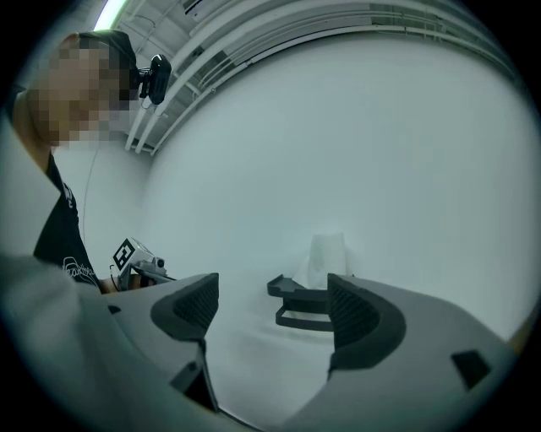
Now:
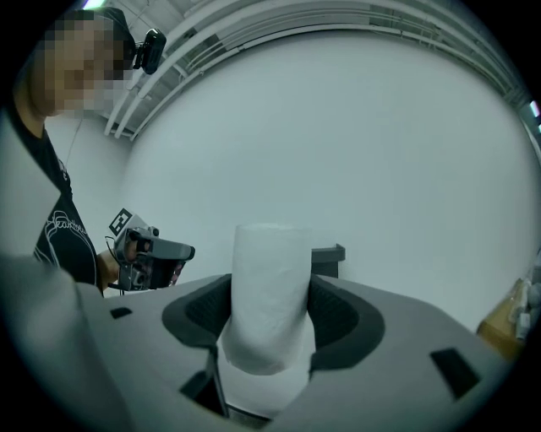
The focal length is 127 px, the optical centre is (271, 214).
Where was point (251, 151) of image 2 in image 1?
[264, 173]
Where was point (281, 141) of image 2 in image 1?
[294, 162]
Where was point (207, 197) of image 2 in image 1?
[221, 219]
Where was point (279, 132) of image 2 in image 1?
[292, 152]
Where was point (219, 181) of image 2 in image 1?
[232, 204]
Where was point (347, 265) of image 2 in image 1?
hidden
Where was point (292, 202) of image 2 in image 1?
[307, 230]
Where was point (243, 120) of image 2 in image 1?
[255, 139]
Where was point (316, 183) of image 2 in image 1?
[332, 209]
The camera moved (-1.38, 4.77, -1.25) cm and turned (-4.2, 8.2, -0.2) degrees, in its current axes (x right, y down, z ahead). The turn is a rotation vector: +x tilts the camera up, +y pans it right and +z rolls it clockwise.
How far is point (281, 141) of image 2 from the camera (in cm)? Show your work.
In image 1: (294, 162)
Lens distortion: too large to triangulate
Depth by eye ≈ 36.9 cm
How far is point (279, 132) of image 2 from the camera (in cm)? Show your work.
In image 1: (292, 152)
Lens distortion: too large to triangulate
Depth by eye ≈ 37.8 cm
